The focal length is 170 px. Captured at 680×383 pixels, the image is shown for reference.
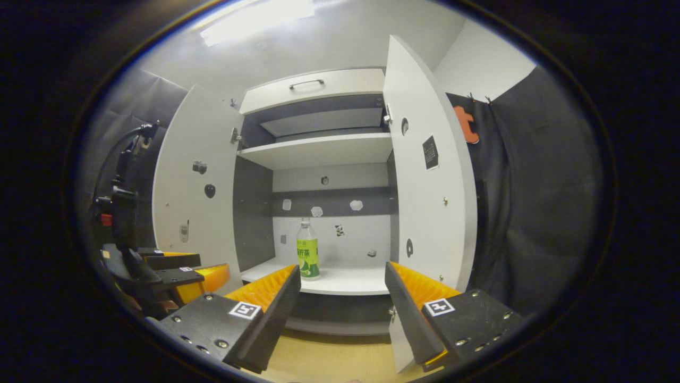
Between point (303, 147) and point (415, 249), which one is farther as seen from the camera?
point (303, 147)

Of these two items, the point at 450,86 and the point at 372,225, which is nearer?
the point at 372,225

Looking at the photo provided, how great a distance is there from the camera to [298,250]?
488 mm

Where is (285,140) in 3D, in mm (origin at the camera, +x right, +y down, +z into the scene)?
(-258, -293, 728)

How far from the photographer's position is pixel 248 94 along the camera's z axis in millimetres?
467

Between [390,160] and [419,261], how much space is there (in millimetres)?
435

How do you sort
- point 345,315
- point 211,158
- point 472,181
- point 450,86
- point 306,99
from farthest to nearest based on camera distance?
point 450,86 → point 345,315 → point 306,99 → point 211,158 → point 472,181

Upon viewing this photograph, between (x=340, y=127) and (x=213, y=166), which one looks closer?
(x=213, y=166)

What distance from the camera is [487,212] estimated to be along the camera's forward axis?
2.247 feet

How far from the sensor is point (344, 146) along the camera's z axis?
1.602ft

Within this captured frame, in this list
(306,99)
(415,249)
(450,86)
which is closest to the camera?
(415,249)

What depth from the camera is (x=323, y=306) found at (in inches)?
22.35

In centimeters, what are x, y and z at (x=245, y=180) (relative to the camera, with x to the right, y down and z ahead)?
(-32.6, -5.8, 51.8)

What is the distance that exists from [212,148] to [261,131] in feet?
0.981

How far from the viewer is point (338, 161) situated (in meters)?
0.653

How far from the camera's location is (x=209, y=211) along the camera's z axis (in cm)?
33.7

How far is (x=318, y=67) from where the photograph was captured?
1.177m

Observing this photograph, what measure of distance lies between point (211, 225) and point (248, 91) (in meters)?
0.562

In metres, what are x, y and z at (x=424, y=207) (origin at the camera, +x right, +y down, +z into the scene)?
(0.121, 0.019, 0.225)

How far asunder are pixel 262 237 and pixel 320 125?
567 millimetres

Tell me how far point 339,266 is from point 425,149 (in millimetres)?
599

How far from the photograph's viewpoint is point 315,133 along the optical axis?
71.2cm

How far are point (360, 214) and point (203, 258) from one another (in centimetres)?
57.6
